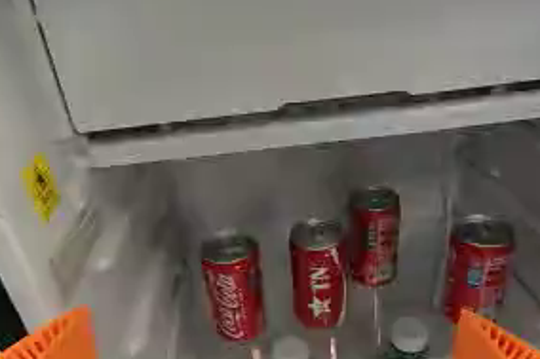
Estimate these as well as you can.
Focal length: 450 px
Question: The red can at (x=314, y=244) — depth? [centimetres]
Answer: Somewhere near 43.1 cm.

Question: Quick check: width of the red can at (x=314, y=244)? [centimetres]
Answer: Around 5.2 cm across.

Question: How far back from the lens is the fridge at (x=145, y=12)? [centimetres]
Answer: Around 24.3 cm.

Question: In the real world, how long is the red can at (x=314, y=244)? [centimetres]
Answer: It's about 11.1 cm long.

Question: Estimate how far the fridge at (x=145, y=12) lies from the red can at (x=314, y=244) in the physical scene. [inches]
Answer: About 10.0 in apart.

